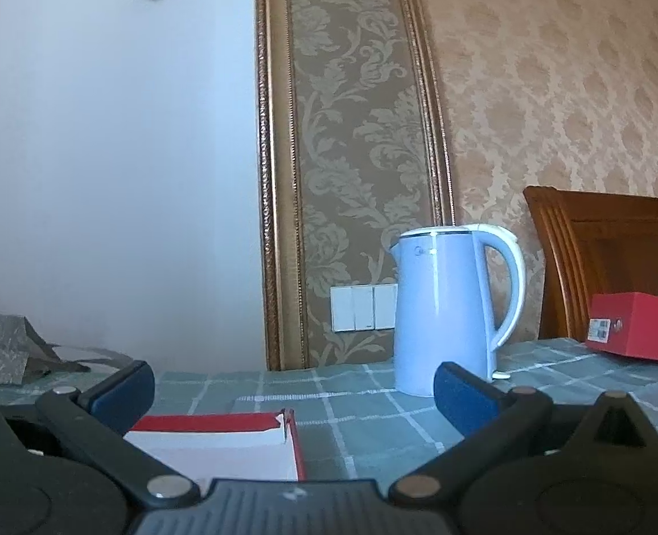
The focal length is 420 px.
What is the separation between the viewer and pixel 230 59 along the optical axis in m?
0.915

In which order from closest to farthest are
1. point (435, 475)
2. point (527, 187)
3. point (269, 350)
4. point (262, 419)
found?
point (435, 475) < point (262, 419) < point (269, 350) < point (527, 187)

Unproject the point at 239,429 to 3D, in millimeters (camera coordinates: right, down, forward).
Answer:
(-86, 159, 390)

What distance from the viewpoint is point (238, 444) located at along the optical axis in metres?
0.384

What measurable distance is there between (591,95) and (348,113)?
2.692 feet

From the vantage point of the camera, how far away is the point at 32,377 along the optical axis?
0.570 m

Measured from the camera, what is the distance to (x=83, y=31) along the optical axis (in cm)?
86.1

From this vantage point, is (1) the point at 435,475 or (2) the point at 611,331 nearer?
(1) the point at 435,475

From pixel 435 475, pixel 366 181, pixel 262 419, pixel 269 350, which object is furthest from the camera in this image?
pixel 366 181

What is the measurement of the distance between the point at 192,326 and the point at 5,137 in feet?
2.319

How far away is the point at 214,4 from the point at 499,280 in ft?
3.211

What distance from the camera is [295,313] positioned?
2.686 ft

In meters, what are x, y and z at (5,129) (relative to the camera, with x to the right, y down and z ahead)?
(-0.830, -0.359, 0.821)

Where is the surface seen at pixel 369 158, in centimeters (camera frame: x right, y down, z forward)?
(8.6, -22.9, 87.1)

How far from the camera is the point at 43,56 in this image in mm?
843

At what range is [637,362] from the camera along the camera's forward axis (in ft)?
1.791

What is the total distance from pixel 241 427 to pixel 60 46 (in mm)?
1075

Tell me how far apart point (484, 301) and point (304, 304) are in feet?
1.238

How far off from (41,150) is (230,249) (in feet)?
1.797

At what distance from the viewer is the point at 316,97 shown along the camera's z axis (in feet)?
2.821

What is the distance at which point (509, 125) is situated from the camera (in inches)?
38.88

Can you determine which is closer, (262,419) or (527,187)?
(262,419)

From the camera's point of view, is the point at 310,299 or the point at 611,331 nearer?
the point at 611,331
